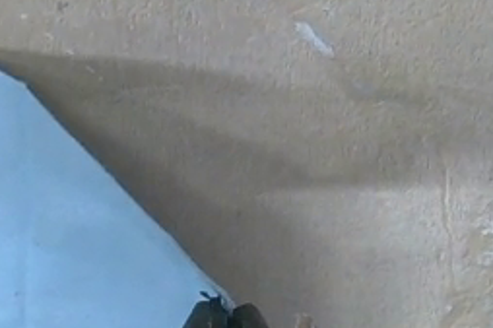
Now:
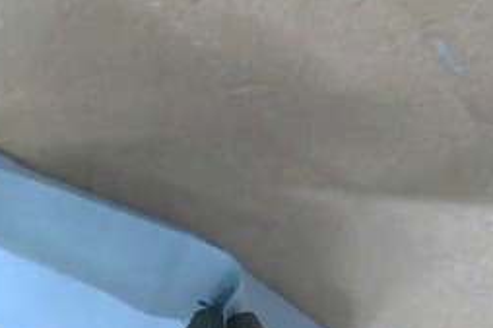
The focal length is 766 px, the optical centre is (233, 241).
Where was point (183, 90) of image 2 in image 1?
[65, 99]
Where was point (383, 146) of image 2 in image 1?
[269, 135]
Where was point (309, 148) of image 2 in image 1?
[198, 144]
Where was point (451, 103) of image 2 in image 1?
[328, 86]
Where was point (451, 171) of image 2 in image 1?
[338, 152]
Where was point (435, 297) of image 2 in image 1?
[343, 277]
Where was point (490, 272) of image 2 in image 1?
[391, 247]
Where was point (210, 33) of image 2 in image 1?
[82, 41]
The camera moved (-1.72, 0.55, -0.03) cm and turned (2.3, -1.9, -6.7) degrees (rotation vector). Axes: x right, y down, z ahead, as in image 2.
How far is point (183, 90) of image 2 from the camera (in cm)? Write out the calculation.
Match in image 1: (65, 99)
Lens distortion: small
With the camera's turn undone = (65, 99) rotated by (-2.3, 1.9, 6.7) degrees = (108, 114)
Shift in x = 108 - 183 = -75 px
Pixels from centre = 108 - 233 = -125 px
Depth = (focal length * move right - pixels from centre * move ahead) / shift = (766 * (-1.72) - (-125) * (-0.03)) / (-75) = (-1317.52 - 3.75) / (-75) = -1321.27 / (-75) = 17.6 cm
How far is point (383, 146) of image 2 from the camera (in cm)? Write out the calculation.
Match in image 1: (269, 135)
Lens distortion: small
With the camera's turn undone = (269, 135) rotated by (-2.3, 1.9, 6.7) degrees = (305, 172)
Shift in x = 305 - 383 = -78 px
Pixels from centre = 305 - 233 = 72 px
Depth = (focal length * move right - pixels from centre * move ahead) / shift = (766 * (-1.72) - 72 * (-0.03)) / (-78) = (-1317.52 - (-2.16)) / (-78) = -1315.36 / (-78) = 16.9 cm
